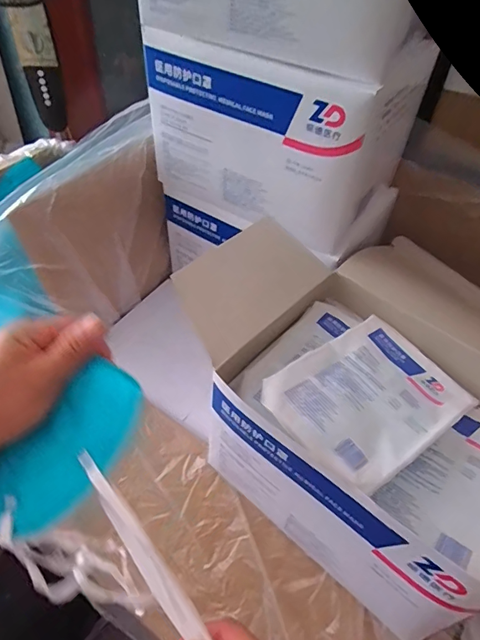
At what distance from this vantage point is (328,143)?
1.374ft

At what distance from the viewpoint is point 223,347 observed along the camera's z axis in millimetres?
394

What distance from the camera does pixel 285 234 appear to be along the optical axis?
1.638ft

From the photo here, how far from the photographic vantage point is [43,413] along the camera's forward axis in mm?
271

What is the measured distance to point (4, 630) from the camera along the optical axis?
0.44 meters

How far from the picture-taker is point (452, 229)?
23.65 inches

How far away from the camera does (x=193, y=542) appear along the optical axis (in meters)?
0.49

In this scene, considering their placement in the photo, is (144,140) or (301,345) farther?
(144,140)

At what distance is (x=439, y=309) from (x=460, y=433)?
166 millimetres

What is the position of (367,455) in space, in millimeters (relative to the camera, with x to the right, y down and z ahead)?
(104, 110, 360)

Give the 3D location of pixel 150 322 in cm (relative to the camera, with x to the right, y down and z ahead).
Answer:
(-13.3, 0.4, 65.4)

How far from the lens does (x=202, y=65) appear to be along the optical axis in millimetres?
440

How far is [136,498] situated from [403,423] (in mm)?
324

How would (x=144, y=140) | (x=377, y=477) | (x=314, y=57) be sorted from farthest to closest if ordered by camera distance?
(x=144, y=140) → (x=314, y=57) → (x=377, y=477)

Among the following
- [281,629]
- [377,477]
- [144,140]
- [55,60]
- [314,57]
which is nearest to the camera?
[377,477]

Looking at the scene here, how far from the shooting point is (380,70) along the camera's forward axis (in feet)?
1.23

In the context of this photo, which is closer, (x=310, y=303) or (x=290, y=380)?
(x=290, y=380)

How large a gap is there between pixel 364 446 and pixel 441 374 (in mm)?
130

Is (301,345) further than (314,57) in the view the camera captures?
Yes

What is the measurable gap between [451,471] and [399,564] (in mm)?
99

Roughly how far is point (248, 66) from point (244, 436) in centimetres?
34.4

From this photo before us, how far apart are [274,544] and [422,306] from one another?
0.31m

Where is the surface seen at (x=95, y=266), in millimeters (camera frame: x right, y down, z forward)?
(-179, -66, 548)
